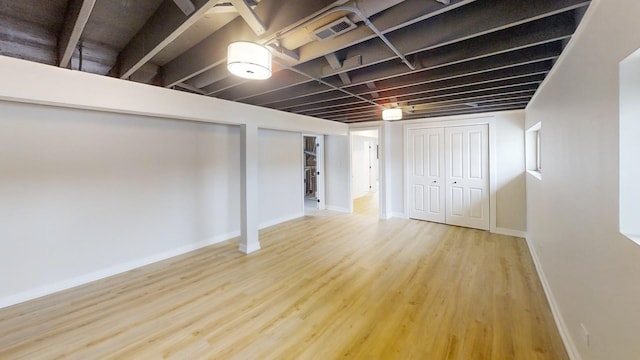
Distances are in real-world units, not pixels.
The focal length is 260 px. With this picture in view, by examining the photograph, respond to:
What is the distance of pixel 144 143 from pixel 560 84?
462 centimetres

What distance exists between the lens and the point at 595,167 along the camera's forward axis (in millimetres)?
1439

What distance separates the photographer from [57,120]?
9.14ft

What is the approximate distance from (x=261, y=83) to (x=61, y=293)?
3259 mm

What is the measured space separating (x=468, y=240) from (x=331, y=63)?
3.83 meters

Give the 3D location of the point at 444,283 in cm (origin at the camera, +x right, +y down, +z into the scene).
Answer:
(144, 119, 294)

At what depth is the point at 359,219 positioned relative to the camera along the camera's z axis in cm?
595

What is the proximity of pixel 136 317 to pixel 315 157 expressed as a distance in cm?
586

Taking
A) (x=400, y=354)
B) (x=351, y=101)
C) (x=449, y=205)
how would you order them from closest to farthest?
(x=400, y=354), (x=351, y=101), (x=449, y=205)

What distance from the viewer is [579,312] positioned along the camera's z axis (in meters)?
1.74

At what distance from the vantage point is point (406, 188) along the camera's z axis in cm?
595

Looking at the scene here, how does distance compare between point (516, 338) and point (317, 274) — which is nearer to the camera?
point (516, 338)

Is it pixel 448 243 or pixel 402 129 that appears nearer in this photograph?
pixel 448 243

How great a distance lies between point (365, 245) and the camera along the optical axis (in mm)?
4219

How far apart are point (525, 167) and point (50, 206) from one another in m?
6.84

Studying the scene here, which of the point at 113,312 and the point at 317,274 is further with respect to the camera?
the point at 317,274

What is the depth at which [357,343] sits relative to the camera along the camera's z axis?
200cm

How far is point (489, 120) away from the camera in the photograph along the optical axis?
15.8 ft

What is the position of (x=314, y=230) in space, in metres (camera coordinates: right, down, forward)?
(-0.11, 1.01, 5.12)

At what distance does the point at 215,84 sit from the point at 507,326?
4018mm

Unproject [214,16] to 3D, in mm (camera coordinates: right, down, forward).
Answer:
(-846, -1311, 2045)

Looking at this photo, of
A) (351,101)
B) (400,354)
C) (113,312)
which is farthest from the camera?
(351,101)

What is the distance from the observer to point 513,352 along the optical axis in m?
1.88
